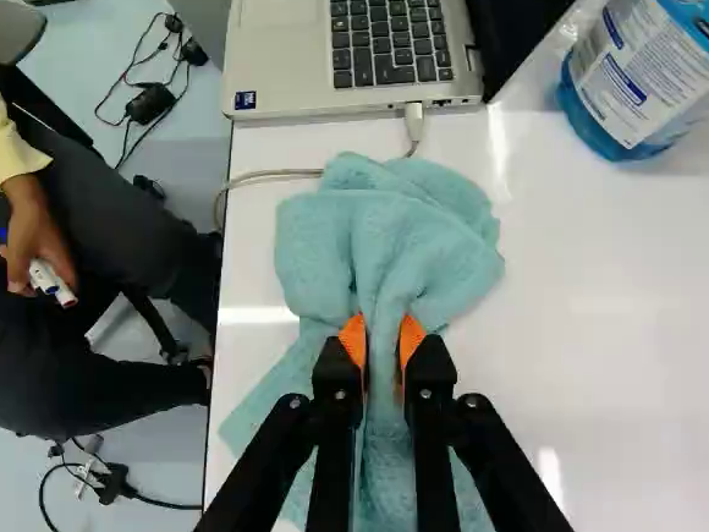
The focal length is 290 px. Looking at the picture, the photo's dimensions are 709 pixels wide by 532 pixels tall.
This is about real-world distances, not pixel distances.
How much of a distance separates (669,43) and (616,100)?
0.142 feet

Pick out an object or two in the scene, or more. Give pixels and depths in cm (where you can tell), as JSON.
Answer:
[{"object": "blue bottle", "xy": [655, 65], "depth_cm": 16.6}, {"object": "towel", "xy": [393, 236]}, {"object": "open laptop", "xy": [344, 47], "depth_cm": 26.8}, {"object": "cable", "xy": [300, 171]}]

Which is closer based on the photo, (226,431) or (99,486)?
(226,431)

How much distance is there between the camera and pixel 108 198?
0.492 metres

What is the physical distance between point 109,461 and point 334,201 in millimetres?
1240

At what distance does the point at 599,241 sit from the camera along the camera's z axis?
212mm

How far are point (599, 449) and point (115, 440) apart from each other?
1278 millimetres

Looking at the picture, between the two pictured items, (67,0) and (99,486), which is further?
(67,0)

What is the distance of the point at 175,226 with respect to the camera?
53.1cm

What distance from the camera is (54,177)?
478 mm

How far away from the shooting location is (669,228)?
210mm

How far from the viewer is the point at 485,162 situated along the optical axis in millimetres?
239

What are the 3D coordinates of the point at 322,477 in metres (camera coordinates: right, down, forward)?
(-0.011, 0.069, 0.094)

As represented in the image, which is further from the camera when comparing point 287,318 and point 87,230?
point 87,230

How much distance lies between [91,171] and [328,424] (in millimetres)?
606

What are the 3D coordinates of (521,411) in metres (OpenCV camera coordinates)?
(0.113, 0.099, 0.185)

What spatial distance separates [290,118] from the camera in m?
0.262

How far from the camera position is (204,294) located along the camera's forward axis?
1.955 ft
